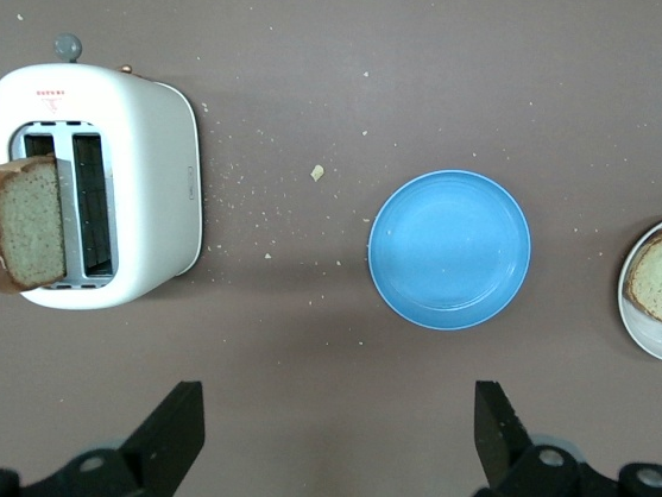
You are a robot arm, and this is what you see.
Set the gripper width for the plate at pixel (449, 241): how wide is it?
About 198 mm.

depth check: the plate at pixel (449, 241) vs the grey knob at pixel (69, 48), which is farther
The plate.

